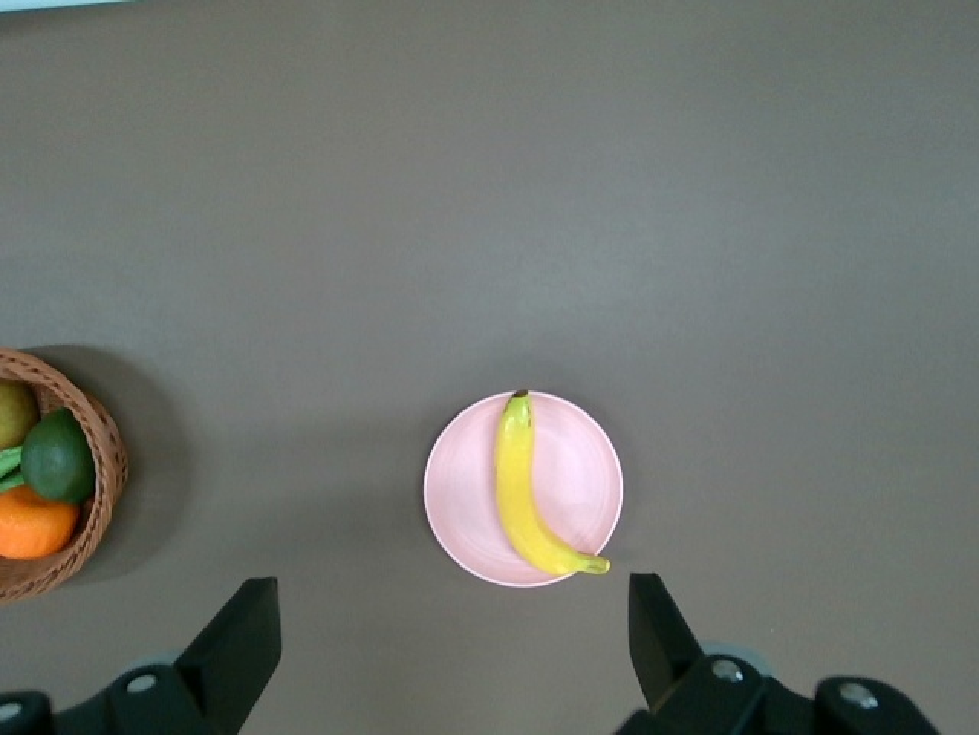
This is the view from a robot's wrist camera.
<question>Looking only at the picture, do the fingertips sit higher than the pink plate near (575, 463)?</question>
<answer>No.</answer>
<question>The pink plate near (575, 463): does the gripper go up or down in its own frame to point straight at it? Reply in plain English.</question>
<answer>It's down in the gripper's frame.</answer>
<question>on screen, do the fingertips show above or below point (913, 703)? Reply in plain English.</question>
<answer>The fingertips appear above point (913, 703) in the 2D image.</answer>
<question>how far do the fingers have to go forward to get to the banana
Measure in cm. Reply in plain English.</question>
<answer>Roughly 40.5 cm.</answer>
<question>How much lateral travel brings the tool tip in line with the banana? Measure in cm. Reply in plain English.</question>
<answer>My estimate is 5.7 cm right.</answer>
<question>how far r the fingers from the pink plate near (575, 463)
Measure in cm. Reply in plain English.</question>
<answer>About 44.9 cm from the pink plate.</answer>
